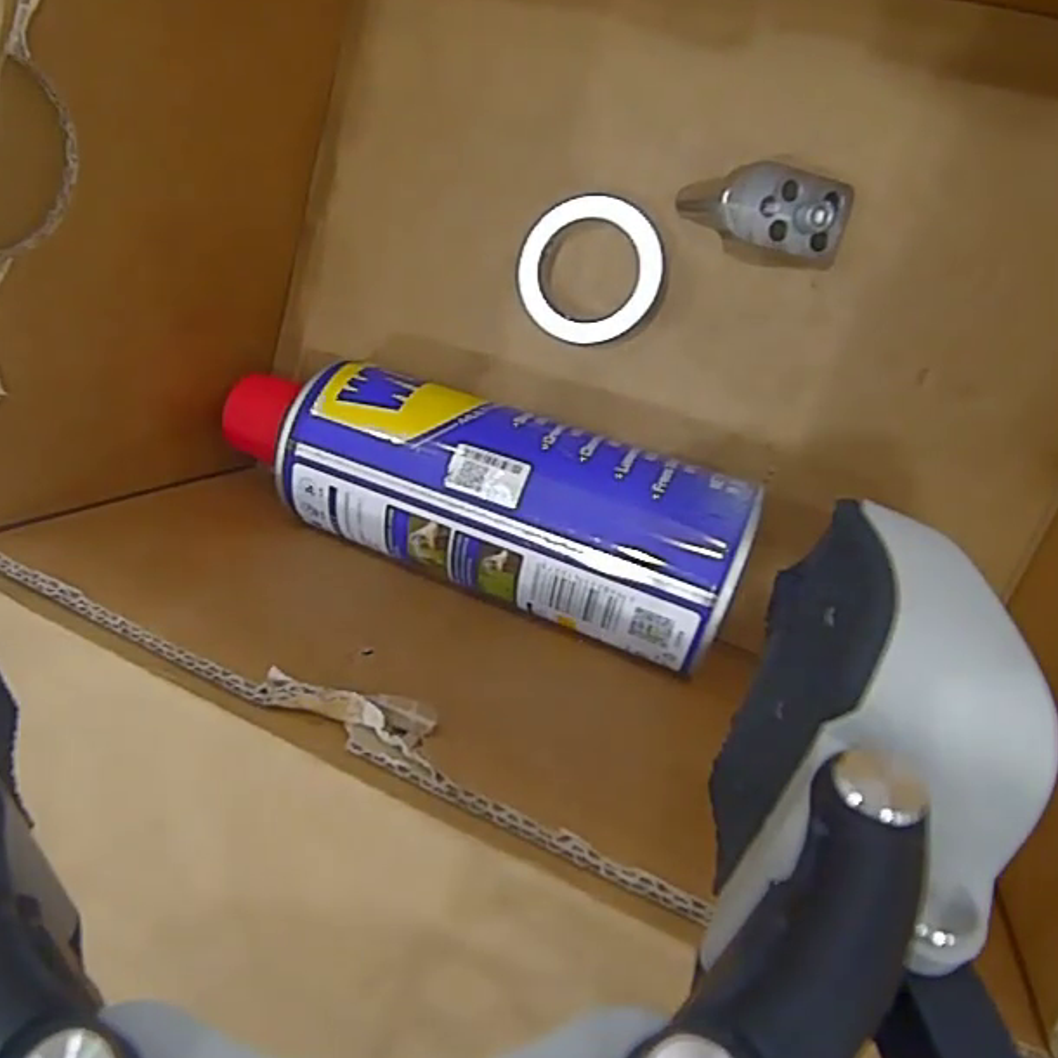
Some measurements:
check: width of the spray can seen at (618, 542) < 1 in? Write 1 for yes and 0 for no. 0
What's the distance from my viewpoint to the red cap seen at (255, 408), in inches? roughly 12.4 in
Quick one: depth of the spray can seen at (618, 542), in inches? roughly 9.9 in
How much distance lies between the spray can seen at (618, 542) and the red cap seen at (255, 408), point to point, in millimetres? roughly 146 mm
